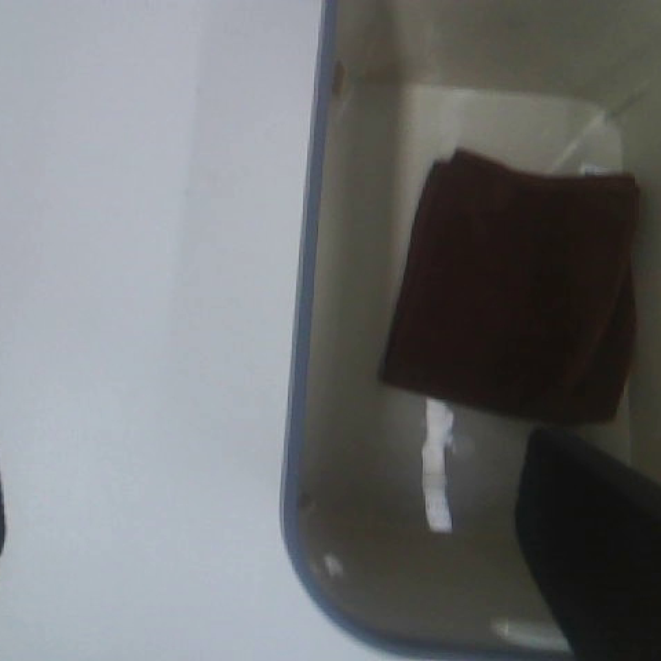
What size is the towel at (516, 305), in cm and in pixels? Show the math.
Actual size ≈ 16.6 cm
Edge pixels: (498, 411), (539, 175)
Size in the image = √((539 − 498)² + (411 − 175)²) = 240 px
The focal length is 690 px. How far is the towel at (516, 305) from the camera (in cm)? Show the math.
Depth = focal length × actual size / size in the image = 690 × 16.6 / 240 = 47.7 cm
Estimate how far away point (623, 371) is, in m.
0.452
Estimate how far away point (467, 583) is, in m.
0.363
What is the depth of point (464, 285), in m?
0.462
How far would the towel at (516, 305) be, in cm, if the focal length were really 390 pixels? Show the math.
Depth = focal length × actual size / size in the image = 390 × 16.6 / 240 = 27.0 cm
